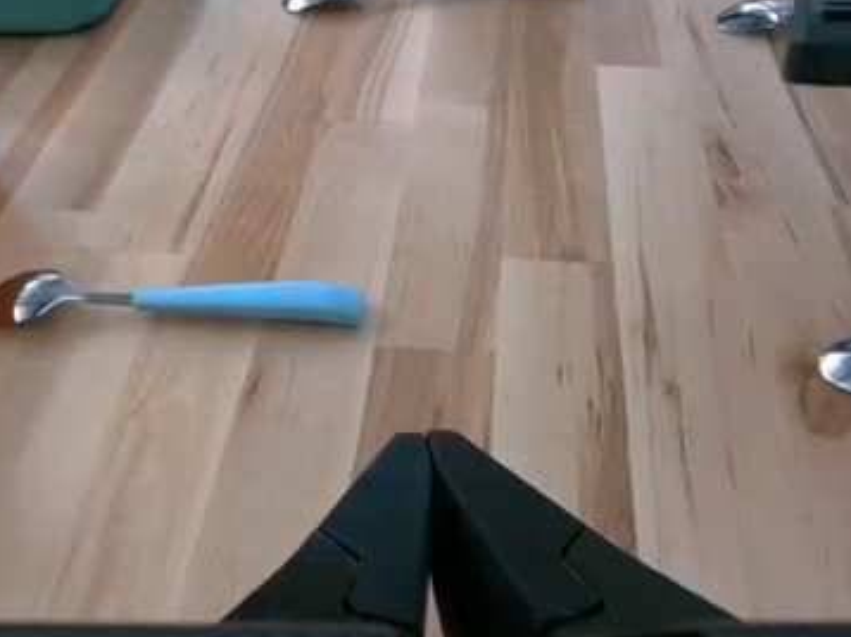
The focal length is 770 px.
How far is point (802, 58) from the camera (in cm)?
25.5
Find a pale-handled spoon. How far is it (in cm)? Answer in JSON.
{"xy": [32, 293], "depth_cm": 30.3}
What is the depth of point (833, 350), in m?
0.267
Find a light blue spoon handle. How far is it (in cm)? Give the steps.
Pixel: (279, 300)
Edge pixels: (139, 291), (362, 305)
Apparent span = √((362 − 139)² + (305 − 291)²) = 223 px
True span ≈ 8.6 cm
Depth = focal length × true span ÷ apparent span = 770 × 8.6 ÷ 223 = 29.7 cm
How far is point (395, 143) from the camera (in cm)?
35.9
